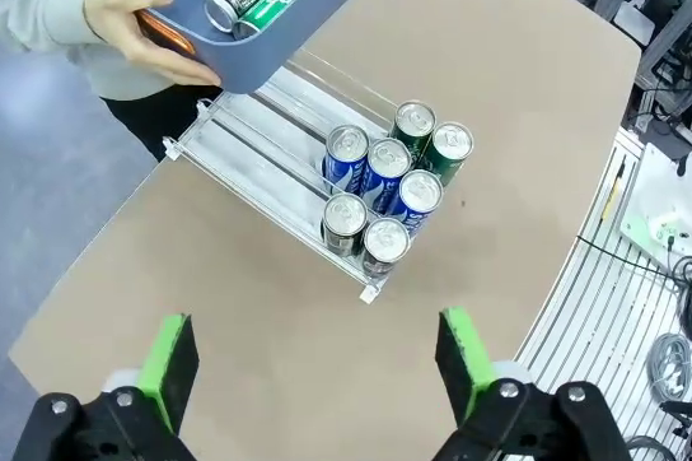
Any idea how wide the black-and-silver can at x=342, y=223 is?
4.8 centimetres
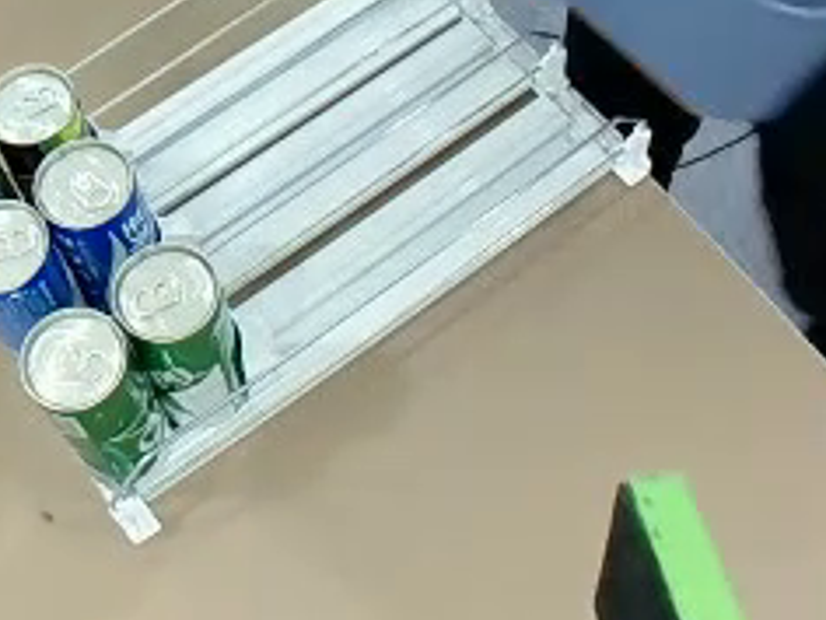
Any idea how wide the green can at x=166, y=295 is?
5.1 centimetres
